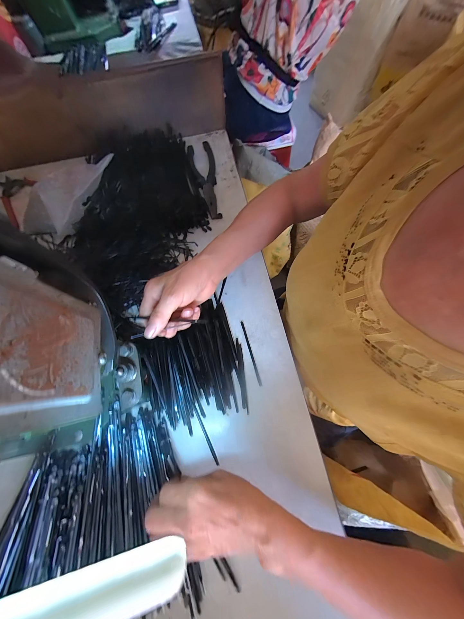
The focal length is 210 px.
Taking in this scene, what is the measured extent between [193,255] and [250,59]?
0.684 metres

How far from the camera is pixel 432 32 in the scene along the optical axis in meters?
1.104

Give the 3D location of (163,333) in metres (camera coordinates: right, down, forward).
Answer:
(-0.083, 0.029, 0.256)

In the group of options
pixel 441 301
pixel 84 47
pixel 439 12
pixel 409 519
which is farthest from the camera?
pixel 439 12

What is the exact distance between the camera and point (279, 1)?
0.509 metres

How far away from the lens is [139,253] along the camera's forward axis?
363mm

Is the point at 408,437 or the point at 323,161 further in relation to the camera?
the point at 323,161

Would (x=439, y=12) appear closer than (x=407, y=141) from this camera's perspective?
No

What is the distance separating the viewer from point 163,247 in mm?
378

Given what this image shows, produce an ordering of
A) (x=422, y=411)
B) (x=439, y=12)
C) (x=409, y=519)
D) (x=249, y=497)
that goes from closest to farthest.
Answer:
(x=422, y=411) → (x=249, y=497) → (x=409, y=519) → (x=439, y=12)

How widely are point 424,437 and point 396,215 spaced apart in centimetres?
18.2

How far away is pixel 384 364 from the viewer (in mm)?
188

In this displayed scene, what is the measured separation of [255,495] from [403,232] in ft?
0.894

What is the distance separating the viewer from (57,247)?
0.390 m

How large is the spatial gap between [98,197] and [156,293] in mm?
211

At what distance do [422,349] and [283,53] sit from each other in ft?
2.776

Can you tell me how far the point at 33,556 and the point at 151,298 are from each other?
314mm

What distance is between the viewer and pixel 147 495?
25.4cm

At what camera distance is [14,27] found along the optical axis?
21.21 inches

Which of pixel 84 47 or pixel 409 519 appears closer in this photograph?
pixel 409 519

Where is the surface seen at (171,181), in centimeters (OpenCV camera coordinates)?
(-12.2, -25.9, 42.6)

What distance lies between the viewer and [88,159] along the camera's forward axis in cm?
44.6

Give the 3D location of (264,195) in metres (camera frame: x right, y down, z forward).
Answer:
(0.051, -0.174, 0.323)
